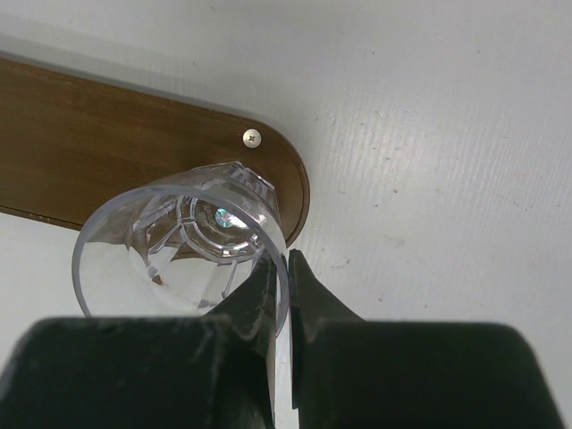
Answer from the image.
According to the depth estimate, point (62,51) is 0.23 meters from the camera.
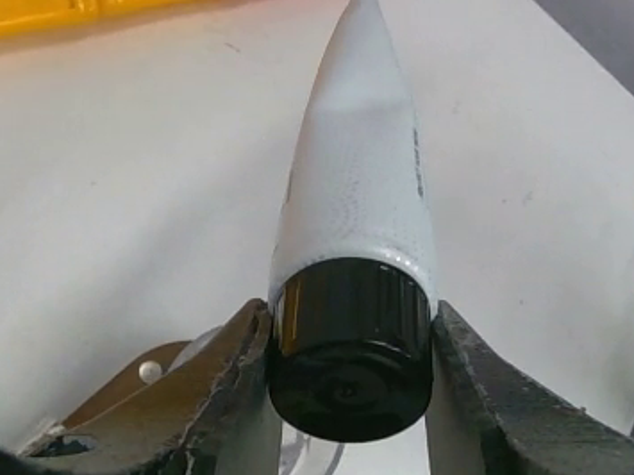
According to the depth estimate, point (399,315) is 0.11 meters from the camera.
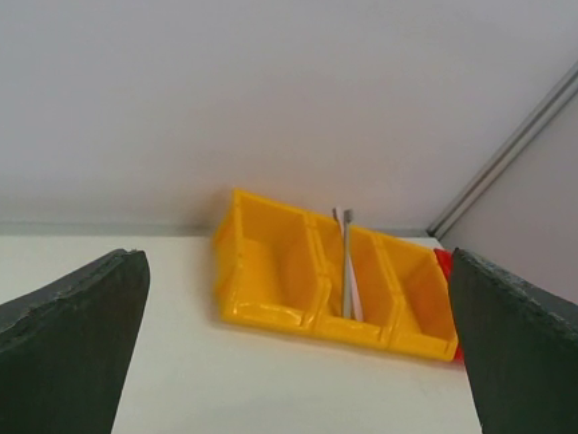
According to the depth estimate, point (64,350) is 0.10 meters from the camera.
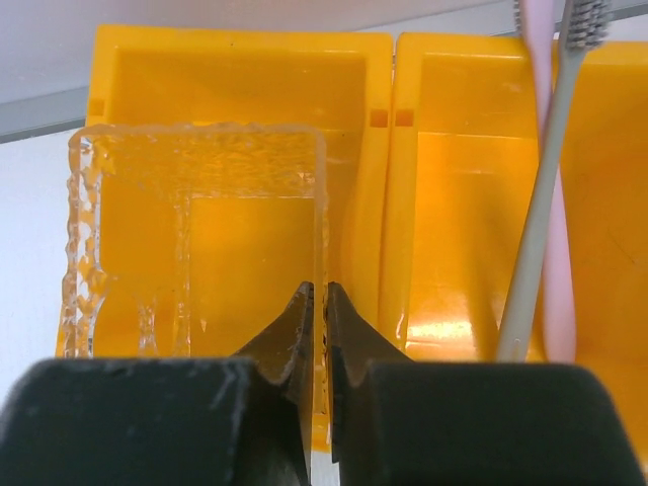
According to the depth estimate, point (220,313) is 0.22 meters from the camera.
